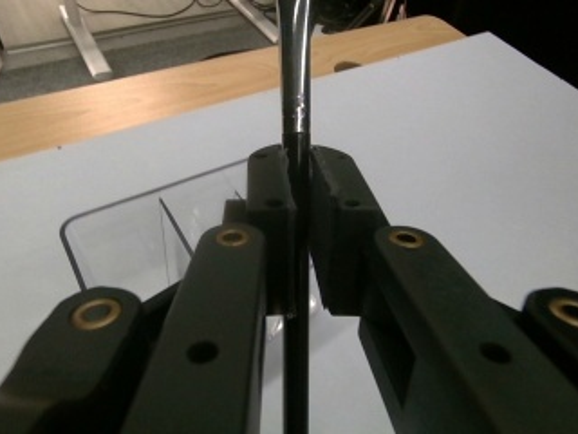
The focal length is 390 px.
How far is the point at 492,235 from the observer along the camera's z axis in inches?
13.43

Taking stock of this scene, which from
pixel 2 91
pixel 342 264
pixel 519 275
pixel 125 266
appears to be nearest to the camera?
pixel 342 264

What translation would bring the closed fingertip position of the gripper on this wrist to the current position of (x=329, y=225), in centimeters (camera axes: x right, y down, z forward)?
(0.9, 0.6, -1.6)

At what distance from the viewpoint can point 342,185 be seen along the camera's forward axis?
0.097m

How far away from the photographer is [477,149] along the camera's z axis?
1.361 feet

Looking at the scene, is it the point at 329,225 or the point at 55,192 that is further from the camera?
the point at 55,192

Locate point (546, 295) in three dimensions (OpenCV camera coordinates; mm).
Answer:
(45, 14, 69)

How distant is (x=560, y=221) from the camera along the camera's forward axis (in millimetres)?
368

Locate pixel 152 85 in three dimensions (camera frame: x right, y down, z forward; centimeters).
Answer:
(-14.6, -14.0, 41.4)

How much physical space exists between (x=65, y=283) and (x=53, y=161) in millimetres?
112

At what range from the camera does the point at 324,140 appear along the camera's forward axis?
0.379 metres

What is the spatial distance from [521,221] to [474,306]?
0.345 m

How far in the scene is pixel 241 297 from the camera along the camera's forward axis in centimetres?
6.5

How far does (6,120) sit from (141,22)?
1.613 m

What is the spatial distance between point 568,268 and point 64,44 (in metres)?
1.762

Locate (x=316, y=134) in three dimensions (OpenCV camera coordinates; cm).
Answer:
(2.7, -8.0, 38.2)

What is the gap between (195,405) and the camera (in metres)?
0.047

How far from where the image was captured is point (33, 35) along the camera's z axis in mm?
1497

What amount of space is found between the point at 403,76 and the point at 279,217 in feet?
1.473

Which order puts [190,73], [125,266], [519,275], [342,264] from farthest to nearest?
[190,73] > [519,275] > [125,266] > [342,264]

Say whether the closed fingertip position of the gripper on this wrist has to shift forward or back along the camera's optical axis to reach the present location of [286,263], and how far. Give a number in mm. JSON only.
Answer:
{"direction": "back", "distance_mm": 18}

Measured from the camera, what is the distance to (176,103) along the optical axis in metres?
0.403

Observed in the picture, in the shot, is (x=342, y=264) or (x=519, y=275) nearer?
(x=342, y=264)

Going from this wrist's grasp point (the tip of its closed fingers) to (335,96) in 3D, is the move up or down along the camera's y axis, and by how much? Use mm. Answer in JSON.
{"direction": "up", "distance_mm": 126}

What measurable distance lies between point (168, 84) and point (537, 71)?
1.624 feet

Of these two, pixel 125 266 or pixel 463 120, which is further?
pixel 463 120

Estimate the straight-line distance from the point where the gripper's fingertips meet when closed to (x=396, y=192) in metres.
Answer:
0.262
